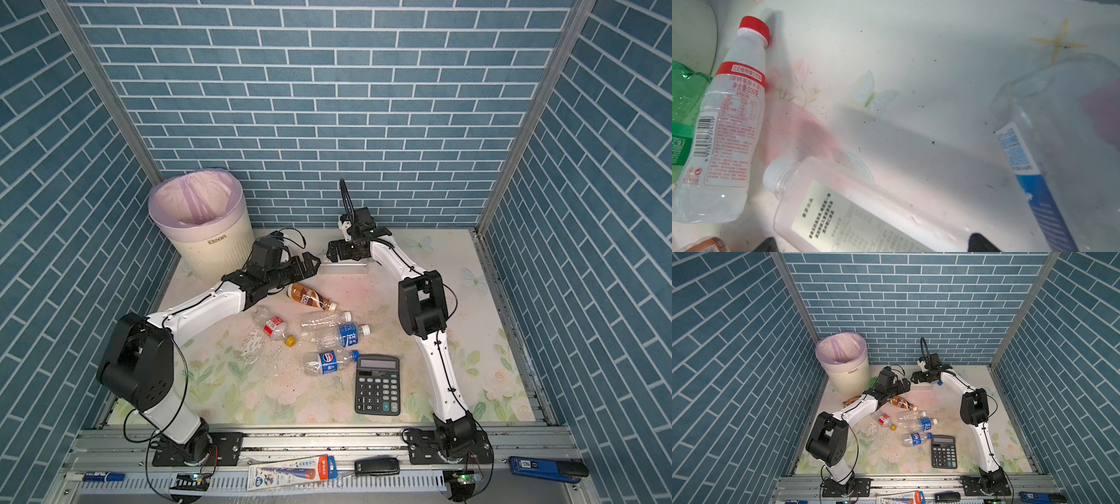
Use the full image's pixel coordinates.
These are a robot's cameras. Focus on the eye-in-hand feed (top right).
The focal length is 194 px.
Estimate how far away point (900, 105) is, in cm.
17.7
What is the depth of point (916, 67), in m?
0.178
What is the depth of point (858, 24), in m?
0.205
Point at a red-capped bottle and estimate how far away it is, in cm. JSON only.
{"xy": [730, 121], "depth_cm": 18.1}
